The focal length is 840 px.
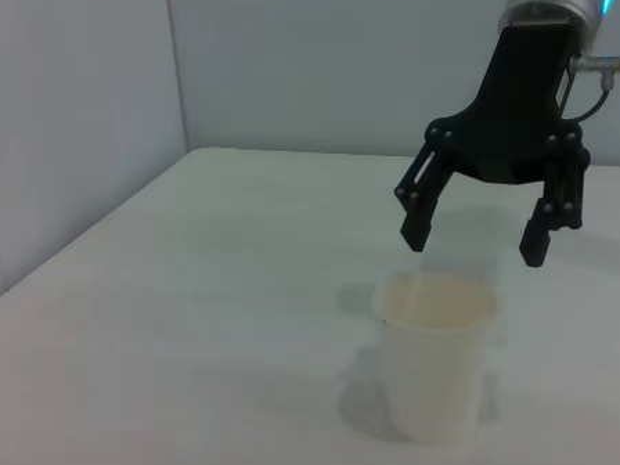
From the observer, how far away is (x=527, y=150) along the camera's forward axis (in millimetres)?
491

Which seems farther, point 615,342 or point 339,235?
point 339,235

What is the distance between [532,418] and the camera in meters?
0.505

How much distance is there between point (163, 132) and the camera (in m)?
0.936

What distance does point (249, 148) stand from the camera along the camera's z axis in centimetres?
99.2

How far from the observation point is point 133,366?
0.568 m

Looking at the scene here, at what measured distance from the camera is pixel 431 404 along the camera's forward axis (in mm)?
468

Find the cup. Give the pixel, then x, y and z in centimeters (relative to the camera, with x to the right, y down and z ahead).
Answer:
[435,363], at (6.7, 7.0, 45.0)

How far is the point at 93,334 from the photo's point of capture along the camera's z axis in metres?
0.608

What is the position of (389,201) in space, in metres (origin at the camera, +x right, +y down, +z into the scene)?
(0.079, -0.031, 0.831)

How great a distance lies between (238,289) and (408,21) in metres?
0.379

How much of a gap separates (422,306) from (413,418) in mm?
64

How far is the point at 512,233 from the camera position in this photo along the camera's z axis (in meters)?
0.754

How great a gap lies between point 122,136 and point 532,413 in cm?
50.5

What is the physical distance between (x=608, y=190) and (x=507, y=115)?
0.391 m

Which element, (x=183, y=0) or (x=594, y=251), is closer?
(x=594, y=251)

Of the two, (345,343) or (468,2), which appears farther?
(468,2)

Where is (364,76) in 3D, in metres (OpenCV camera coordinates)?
(0.060, -0.170, 0.920)
